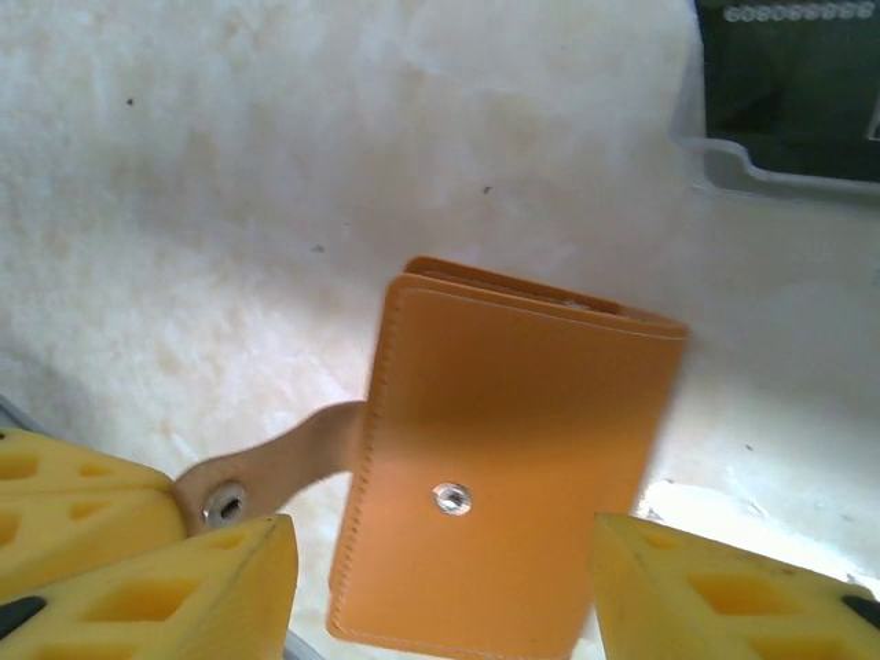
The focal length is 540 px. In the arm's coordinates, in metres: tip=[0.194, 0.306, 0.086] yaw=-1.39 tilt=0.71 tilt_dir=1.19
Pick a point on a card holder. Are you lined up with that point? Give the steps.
Card holder: at (516, 480)
Where the gripper would land if lowered straight down: (559, 463)
Gap right in the image ≈ -0.010 m
Gap up in the image ≈ -0.005 m
Image right, in the arm's axes = (cos(yaw), sin(yaw)) = (cos(-1.39), sin(-1.39)) = (0.180, -0.984)
Image up, in the arm's axes = (-sin(yaw), cos(yaw)) = (0.984, 0.180)
Move = gap right × image right + gap up × image up = -0.010 × (0.180, -0.984) + (-0.005) × (0.984, 0.180) = (-0.007, 0.009) m
Goal = tip + move = (0.194, 0.306) + (-0.007, 0.009) = (0.187, 0.315) m
Distance to move = √((-0.007)² + 0.009²) = 0.011 m
Lined up (within 0.02 m)? 0.011 < 0.02, so yes
